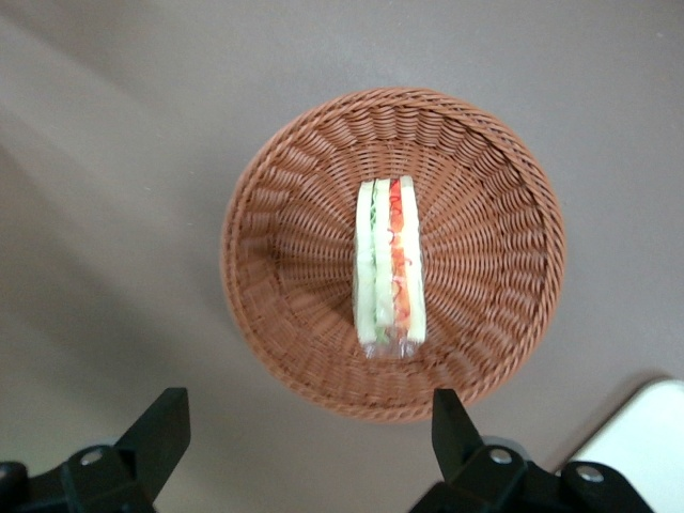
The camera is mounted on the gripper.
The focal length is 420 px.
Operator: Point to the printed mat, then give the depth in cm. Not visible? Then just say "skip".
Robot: skip
